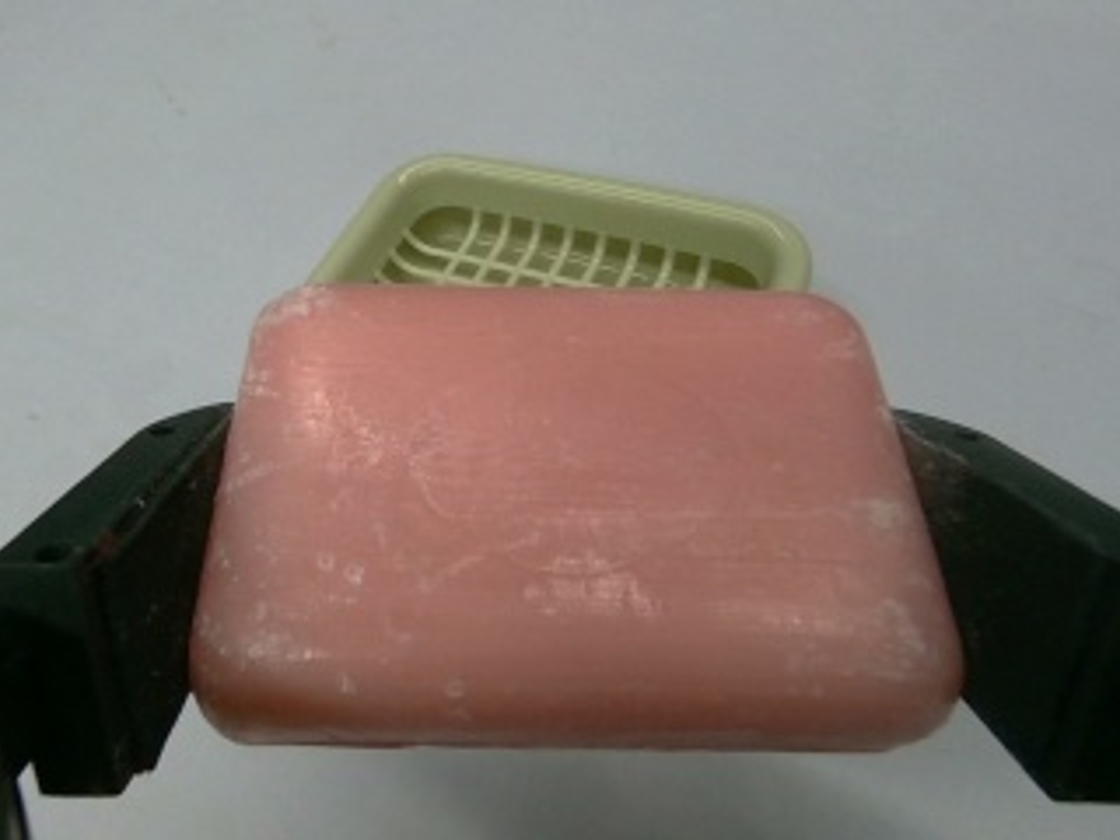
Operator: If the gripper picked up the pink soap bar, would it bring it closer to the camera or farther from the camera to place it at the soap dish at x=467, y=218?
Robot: Farther.
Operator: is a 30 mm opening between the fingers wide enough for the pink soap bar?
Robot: No.
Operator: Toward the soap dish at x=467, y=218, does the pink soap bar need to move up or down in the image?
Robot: Up.
